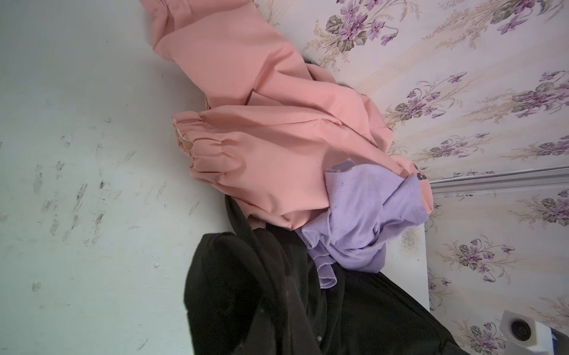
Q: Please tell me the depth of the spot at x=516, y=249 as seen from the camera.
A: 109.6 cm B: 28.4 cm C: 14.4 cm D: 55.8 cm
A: D: 55.8 cm
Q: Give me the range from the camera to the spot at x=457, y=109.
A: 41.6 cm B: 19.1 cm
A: A: 41.6 cm
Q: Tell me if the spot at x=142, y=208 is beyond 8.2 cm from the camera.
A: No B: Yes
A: B: Yes
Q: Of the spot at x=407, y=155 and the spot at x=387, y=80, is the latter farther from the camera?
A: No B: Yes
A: A: No
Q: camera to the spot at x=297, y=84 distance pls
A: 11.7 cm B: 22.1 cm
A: B: 22.1 cm
